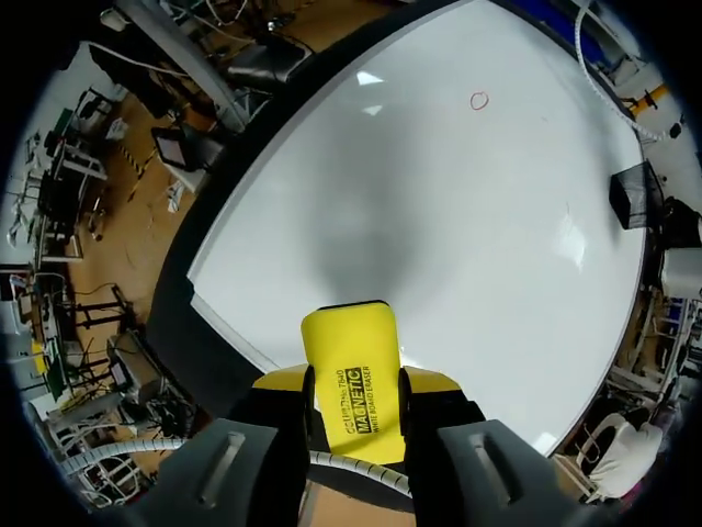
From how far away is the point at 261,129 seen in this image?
0.693 feet

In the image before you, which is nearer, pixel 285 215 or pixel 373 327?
pixel 373 327

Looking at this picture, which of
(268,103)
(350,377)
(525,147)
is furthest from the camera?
(268,103)

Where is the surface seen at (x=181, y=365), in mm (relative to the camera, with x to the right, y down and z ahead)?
(-230, 127, 220)

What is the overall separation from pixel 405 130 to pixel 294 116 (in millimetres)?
119

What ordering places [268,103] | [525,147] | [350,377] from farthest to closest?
[268,103]
[525,147]
[350,377]

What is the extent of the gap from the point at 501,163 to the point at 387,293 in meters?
0.184

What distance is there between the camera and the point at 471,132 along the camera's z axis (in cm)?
19.3

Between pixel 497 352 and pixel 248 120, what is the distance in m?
0.968

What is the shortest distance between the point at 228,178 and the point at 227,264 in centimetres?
9.5

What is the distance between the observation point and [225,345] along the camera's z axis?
212mm

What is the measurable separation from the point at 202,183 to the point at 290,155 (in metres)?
0.754

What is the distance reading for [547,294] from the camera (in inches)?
7.35

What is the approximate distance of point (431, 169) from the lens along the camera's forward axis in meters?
0.196

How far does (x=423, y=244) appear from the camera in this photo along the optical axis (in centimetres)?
19.6

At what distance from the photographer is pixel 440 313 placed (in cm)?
19.5

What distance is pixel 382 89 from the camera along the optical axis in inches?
7.85

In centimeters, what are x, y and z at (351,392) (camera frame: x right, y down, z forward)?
(-0.2, 5.7, 9.6)

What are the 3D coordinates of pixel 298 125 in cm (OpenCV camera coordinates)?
(-6.1, -15.0, 20.5)

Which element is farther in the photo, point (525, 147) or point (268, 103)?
point (268, 103)

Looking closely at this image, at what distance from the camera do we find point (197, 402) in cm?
22.0

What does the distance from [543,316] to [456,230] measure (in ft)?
0.467

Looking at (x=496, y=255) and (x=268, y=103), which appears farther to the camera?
(x=268, y=103)
